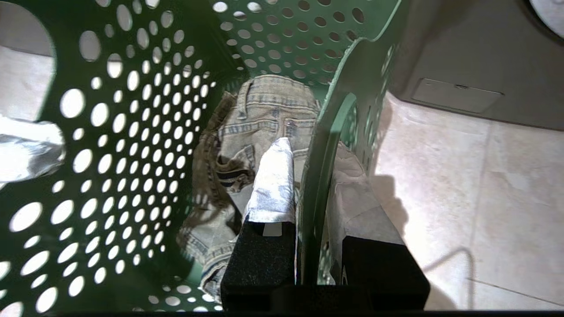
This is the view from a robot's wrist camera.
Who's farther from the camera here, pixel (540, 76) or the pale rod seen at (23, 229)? No pale rod in view, so I can't say.
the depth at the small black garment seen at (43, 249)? There isn't a small black garment in this view.
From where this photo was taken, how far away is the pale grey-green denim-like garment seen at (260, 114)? 34.4 cm
